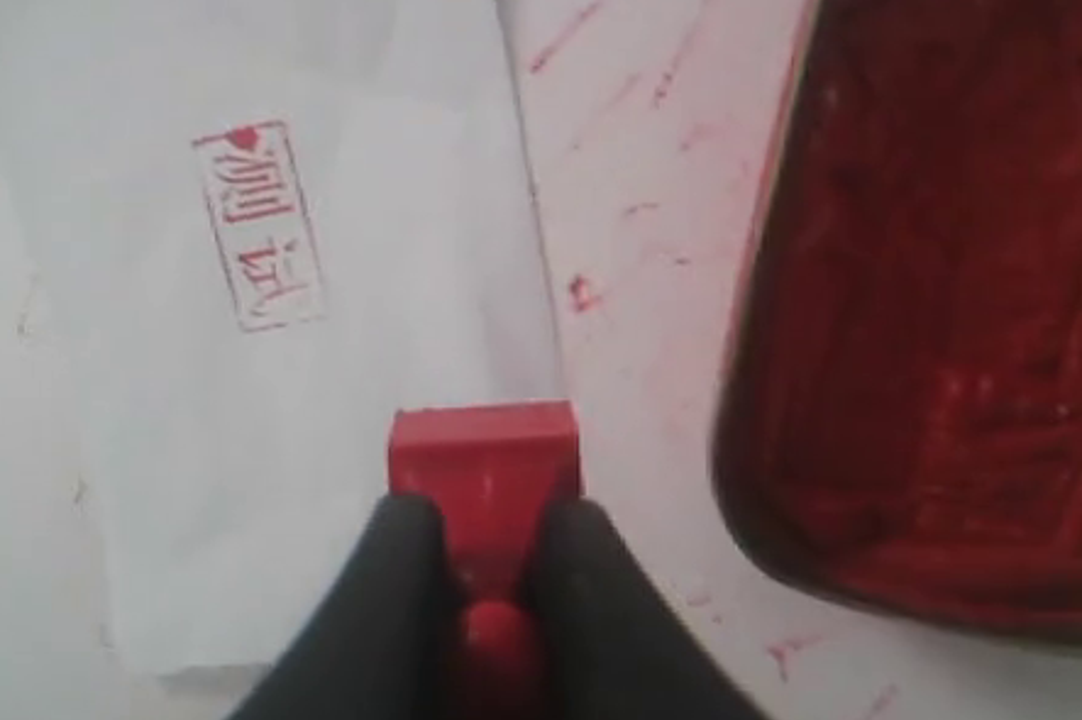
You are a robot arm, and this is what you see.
Which side edge of the image is the red stamp close to, right or left?
Answer: left
Which side, left or right, should the arm veer to deliberately nudge the white paper at (272, 286)?
Answer: left
